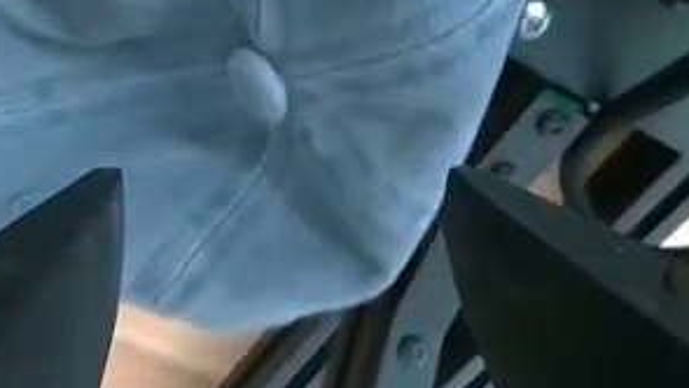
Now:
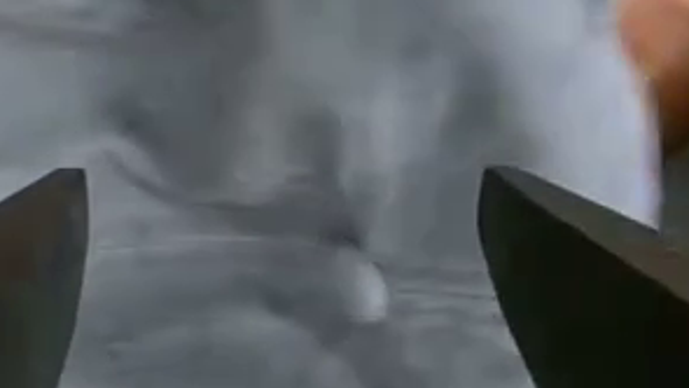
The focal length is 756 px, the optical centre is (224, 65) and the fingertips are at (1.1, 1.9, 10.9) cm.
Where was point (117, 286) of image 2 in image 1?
[26, 145]
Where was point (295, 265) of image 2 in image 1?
[199, 84]
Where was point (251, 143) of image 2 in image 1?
out of view
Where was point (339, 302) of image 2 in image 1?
[245, 110]
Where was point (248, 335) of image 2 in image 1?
[169, 165]
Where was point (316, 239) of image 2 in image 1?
[215, 59]
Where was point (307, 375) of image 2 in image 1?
[228, 191]
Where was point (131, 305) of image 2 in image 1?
[44, 158]
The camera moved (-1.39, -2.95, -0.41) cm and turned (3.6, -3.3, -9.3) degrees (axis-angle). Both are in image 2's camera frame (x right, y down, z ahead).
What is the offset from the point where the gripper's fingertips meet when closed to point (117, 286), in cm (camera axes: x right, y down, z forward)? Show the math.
Same point in image 1: (26, 145)
Lens distortion: small
Without the rotation = (26, 145) rotated by (-3.6, 3.3, 9.3) degrees = (56, 162)
Shift in y = 162 − 286 = -124 px
Pixels from centre = 162 − 65 = 97 px
Depth = (focal length × move down − pixels from centre × move ahead) ÷ shift = (756 × (-2.95) − 97 × (-0.41)) ÷ (-124) = (-2230.2 − (-39.77)) ÷ (-124) = -2190.43 ÷ (-124) = 17.7 cm
Right of the camera = (x − centre x) × depth ÷ focal length = (117 − 224) × 17.7 ÷ 756 = -2.5 cm
Down from the camera = (y − centre y) × depth ÷ focal length = (286 − 65) × 17.7 ÷ 756 = 5.2 cm
From the fingertips = (right, down, depth) − fingertips = (-2.5, 5.2, 17.7) − (1.1, 1.9, 10.9) = (-3.6, 3.3, 6.8) cm
Would closing now pinch that exact spot? no
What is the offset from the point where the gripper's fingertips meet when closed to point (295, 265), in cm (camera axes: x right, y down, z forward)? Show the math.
Same point in image 1: (199, 84)
Lens distortion: small
Without the rotation = (199, 84) rotated by (-3.6, 3.3, 9.3) degrees = (236, 131)
Shift in y = 131 − 265 = -134 px
Pixels from centre = 131 − 65 = 66 px
Depth = (focal length × move down − pixels from centre × move ahead) ÷ shift = (756 × (-2.95) − 66 × (-0.41)) ÷ (-134) = (-2230.2 − (-27.06)) ÷ (-134) = -2203.14 ÷ (-134) = 16.4 cm
Right of the camera = (x − centre x) × depth ÷ focal length = (295 − 224) × 16.4 ÷ 756 = 1.5 cm
Down from the camera = (y − centre y) × depth ÷ focal length = (265 − 65) × 16.4 ÷ 756 = 4.3 cm
From the fingertips = (right, down, depth) − fingertips = (1.5, 4.3, 16.4) − (1.1, 1.9, 10.9) = (0.4, 2.4, 5.5) cm
Would closing now pinch that exact spot? no
